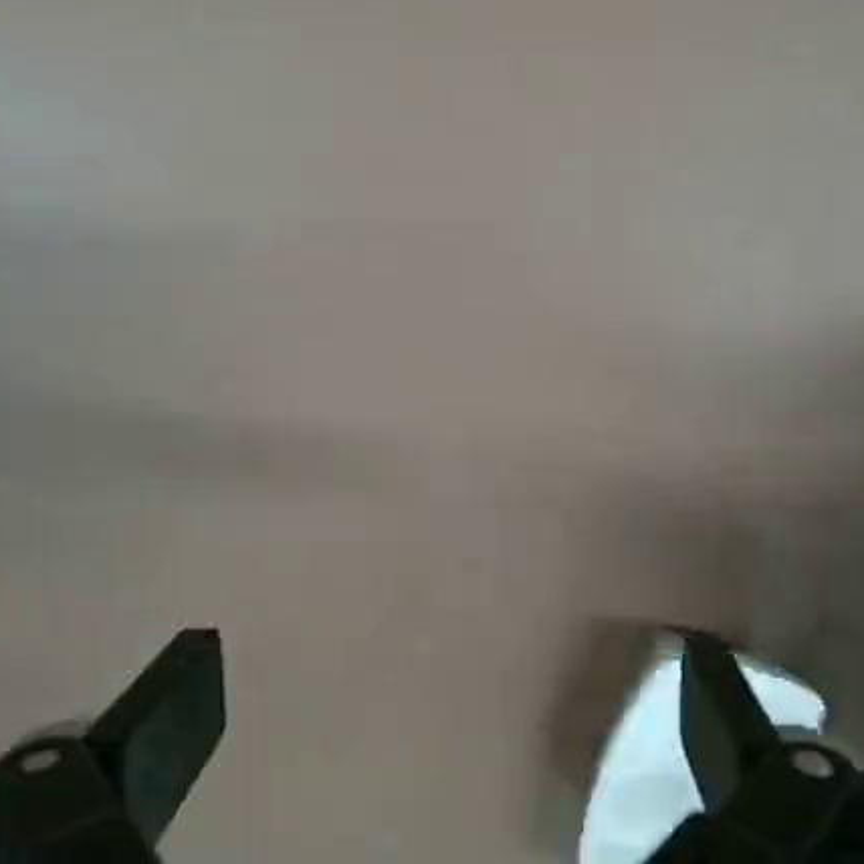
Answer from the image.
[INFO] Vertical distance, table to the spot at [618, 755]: 2.4cm
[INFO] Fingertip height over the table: 19.8cm
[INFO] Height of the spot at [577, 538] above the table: 0.0cm
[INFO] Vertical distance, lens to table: 34.4cm
